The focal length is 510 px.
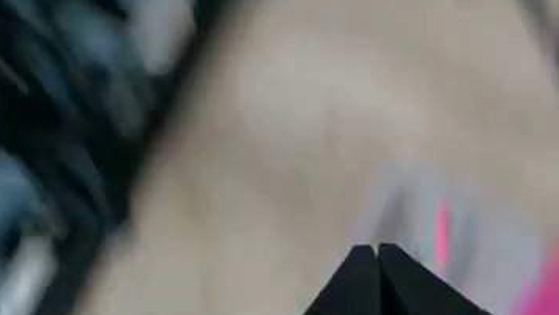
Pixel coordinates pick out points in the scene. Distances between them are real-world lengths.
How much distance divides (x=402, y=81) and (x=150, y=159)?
30.0 cm

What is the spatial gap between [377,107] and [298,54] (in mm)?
103

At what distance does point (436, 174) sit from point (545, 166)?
7.3 centimetres

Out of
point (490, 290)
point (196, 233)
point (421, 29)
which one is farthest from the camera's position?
point (196, 233)

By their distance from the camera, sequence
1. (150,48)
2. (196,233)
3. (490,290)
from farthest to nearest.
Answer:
(150,48) → (196,233) → (490,290)

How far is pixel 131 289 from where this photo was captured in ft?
1.778

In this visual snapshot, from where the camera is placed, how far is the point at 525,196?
1.028 ft

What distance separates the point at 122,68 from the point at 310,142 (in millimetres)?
275

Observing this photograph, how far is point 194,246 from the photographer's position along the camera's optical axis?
0.496m

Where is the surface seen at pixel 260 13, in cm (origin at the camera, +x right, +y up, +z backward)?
(-1.7, 14.1, -50.6)

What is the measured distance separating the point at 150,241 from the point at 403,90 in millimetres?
307

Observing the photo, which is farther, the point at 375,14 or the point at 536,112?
the point at 375,14

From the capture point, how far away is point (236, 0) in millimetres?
532

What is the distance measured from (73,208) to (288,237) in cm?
30.5

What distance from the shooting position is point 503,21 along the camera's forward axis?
13.67 inches

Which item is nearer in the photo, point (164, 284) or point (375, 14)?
point (375, 14)

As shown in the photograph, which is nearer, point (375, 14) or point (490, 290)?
point (490, 290)

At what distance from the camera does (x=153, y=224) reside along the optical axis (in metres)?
0.542

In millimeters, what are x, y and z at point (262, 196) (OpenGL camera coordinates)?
(-15, -34, -455)

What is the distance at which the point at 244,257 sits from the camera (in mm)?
453

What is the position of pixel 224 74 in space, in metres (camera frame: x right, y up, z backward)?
(-0.054, 0.083, -0.521)

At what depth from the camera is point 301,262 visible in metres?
0.413

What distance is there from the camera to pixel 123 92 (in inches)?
23.35
